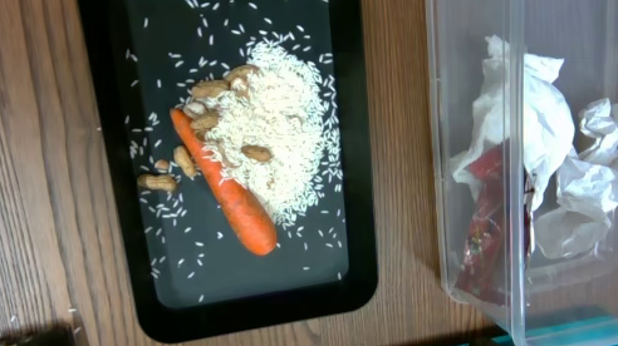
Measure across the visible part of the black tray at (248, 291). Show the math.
True size ≈ 20.6 cm
Edges: (109, 163), (369, 144)
Size in the image = √((369 − 109)² + (163 − 144)²) = 261 px
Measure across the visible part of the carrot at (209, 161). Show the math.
True size ≈ 12.8 cm
Edges: (175, 109), (269, 251)
Size in the image = √((269 − 175)² + (251 − 109)²) = 170 px
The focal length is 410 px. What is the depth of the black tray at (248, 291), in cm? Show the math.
Distance = focal length × true size ÷ size in the image = 410 × 20.6 ÷ 261 = 32.4 cm
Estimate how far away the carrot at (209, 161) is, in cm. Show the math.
Distance = focal length × true size ÷ size in the image = 410 × 12.8 ÷ 170 = 30.9 cm
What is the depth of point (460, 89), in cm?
32.5
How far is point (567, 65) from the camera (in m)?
0.356
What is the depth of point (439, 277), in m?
0.377
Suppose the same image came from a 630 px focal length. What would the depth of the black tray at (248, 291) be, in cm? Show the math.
Distance = focal length × true size ÷ size in the image = 630 × 20.6 ÷ 261 = 49.7 cm
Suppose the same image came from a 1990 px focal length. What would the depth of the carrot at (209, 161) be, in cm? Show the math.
Distance = focal length × true size ÷ size in the image = 1990 × 12.8 ÷ 170 = 149.8 cm
